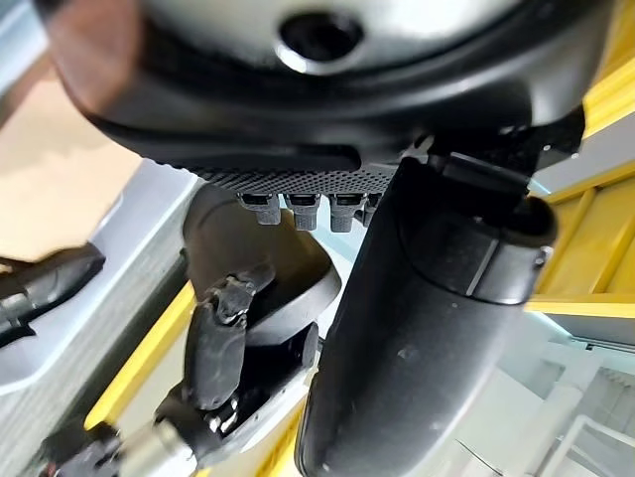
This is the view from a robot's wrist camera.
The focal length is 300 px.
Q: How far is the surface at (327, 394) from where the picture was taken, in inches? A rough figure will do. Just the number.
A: 3
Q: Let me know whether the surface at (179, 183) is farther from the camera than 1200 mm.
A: Nope.
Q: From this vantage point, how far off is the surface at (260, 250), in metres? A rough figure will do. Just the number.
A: 0.23
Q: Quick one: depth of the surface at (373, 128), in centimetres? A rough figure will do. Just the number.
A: 5
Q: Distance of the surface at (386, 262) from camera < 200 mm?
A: Yep.
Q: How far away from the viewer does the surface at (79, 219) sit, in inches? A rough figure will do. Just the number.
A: 21
